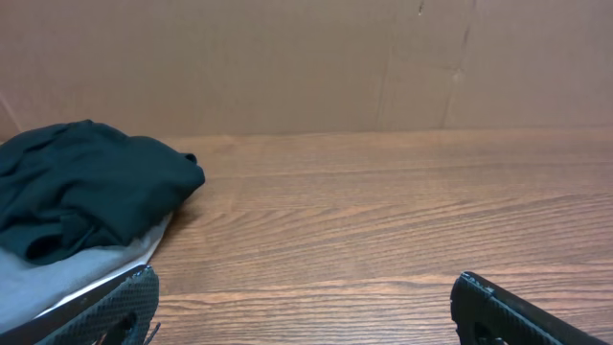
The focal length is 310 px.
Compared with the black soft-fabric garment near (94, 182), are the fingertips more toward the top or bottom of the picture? bottom
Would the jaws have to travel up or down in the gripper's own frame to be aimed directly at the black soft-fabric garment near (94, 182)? down
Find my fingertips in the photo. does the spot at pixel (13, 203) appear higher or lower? higher
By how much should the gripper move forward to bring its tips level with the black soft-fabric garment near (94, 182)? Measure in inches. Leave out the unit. 7
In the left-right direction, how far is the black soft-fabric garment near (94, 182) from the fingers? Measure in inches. left 7
